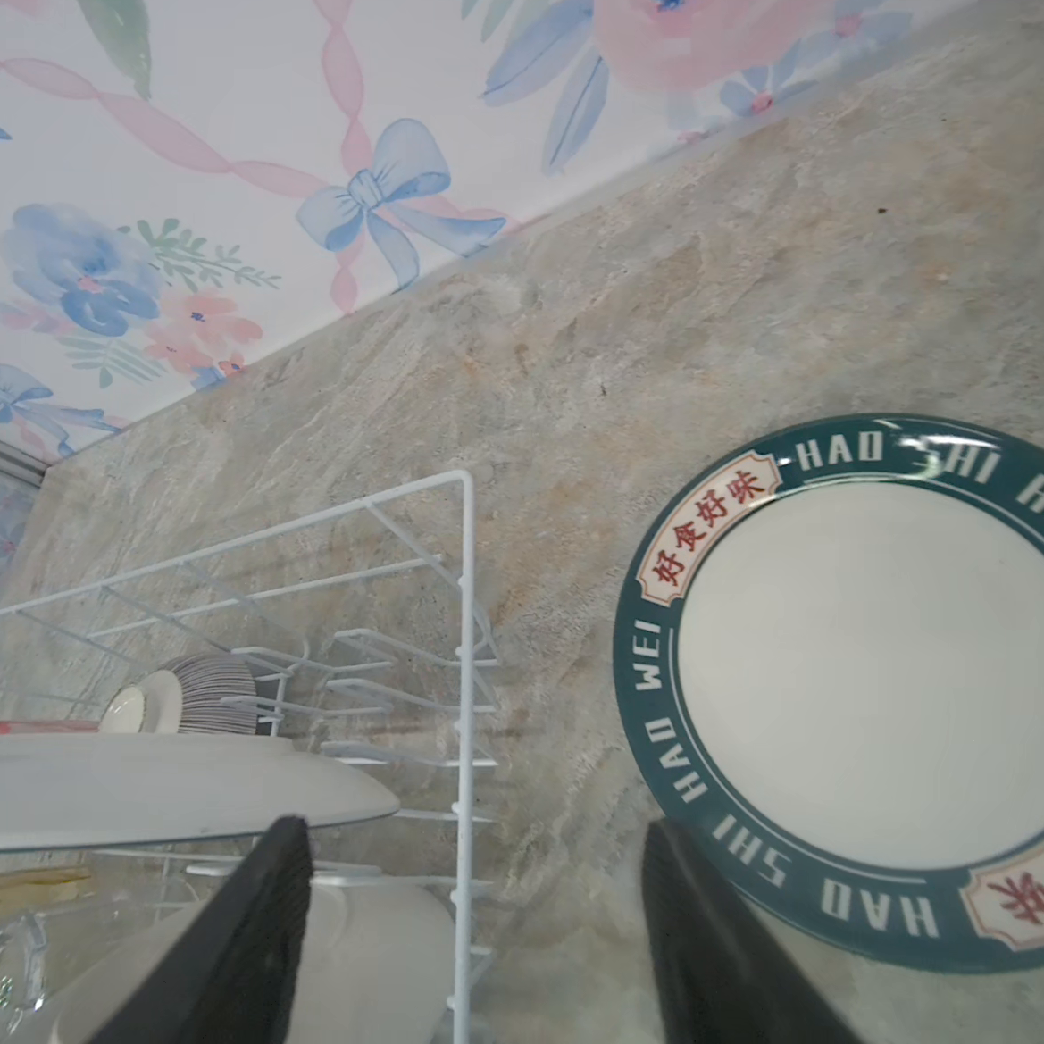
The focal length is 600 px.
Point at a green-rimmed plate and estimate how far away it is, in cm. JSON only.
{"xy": [897, 688], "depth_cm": 24.4}
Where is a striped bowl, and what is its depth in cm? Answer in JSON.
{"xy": [215, 692], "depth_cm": 38.7}
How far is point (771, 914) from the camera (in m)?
0.22
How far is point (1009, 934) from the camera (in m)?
0.19
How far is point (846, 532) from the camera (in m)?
0.27
